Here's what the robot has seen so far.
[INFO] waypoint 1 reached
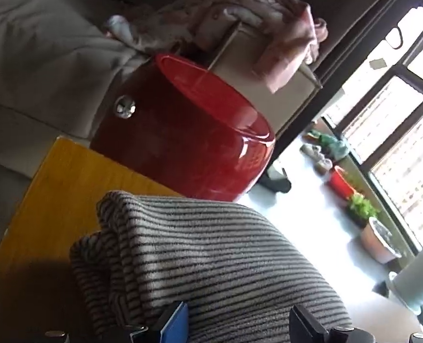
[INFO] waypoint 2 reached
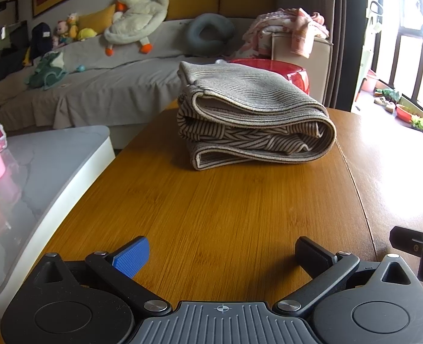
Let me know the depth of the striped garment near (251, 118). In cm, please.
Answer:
20.6 cm
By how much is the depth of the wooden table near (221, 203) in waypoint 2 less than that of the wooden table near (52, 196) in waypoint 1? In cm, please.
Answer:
3.9 cm
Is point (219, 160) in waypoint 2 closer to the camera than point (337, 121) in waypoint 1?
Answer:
Yep
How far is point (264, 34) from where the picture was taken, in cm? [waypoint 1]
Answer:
74.2 cm
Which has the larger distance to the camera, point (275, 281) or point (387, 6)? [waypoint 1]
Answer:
Point (387, 6)
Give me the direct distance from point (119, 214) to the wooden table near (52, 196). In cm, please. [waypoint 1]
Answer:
9.6 cm
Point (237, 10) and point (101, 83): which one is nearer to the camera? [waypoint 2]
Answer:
Point (101, 83)
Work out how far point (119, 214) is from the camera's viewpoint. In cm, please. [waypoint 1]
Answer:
16.2 cm
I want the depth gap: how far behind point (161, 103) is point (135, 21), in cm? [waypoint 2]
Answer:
31.9 cm
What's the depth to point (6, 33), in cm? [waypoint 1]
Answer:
63.4 cm
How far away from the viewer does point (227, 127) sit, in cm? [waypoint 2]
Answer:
22.1 cm
